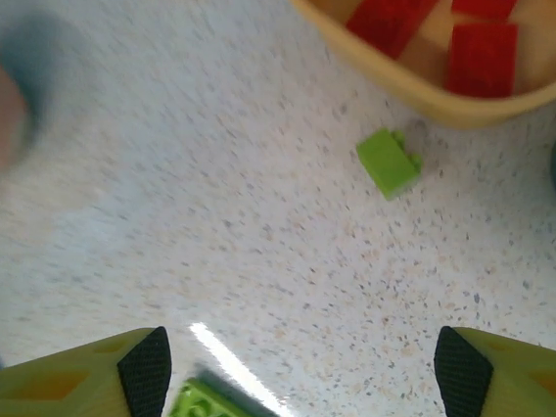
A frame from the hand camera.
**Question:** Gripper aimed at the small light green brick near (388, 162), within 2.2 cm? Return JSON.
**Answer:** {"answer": false}

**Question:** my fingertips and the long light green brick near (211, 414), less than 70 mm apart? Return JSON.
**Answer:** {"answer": false}

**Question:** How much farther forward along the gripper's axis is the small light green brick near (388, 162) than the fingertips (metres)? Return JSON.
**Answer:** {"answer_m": 0.121}

